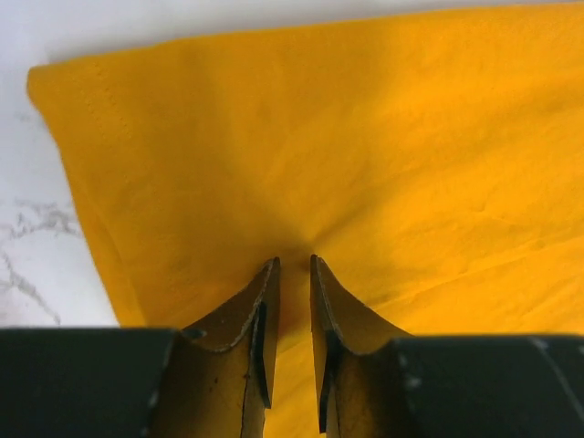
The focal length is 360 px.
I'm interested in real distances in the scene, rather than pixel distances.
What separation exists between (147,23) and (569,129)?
0.169 m

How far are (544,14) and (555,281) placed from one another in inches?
4.72

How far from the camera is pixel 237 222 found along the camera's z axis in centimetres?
13.9

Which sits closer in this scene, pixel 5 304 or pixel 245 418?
pixel 245 418

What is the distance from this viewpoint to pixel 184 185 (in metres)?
0.131

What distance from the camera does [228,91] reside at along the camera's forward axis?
0.123 m

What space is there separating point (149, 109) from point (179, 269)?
0.199ft

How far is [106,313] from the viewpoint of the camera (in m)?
0.147

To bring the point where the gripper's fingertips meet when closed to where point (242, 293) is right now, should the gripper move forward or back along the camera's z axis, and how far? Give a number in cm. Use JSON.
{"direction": "back", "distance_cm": 4.6}

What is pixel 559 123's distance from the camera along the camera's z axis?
0.147 meters

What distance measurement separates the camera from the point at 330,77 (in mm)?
128

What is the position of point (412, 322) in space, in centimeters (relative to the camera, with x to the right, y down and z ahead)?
(5.5, 4.8, 16.9)

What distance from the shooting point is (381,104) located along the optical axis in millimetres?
134

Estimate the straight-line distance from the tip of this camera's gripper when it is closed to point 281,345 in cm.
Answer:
4.0

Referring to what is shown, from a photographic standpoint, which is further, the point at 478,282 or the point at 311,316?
the point at 478,282

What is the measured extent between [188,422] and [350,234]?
11.6 cm

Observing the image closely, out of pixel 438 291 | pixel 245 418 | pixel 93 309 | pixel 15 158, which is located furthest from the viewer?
pixel 438 291

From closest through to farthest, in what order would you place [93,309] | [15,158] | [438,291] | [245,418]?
[245,418], [15,158], [93,309], [438,291]

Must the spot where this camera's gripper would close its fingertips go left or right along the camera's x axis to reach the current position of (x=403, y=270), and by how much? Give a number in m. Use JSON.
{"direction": "right", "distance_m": 0.049}

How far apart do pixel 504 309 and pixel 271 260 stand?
0.120 m

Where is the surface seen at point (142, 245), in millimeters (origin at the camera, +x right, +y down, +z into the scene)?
(-59, 10, 135)

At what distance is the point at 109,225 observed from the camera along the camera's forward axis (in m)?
0.131

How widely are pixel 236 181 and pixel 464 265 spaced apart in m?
0.109

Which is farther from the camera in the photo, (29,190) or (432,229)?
(432,229)

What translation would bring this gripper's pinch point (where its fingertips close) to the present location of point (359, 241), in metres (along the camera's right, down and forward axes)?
(0.028, -0.010, 0.001)

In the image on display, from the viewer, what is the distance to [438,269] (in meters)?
0.162

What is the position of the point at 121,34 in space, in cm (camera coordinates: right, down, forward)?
(-5.7, -6.0, 11.5)
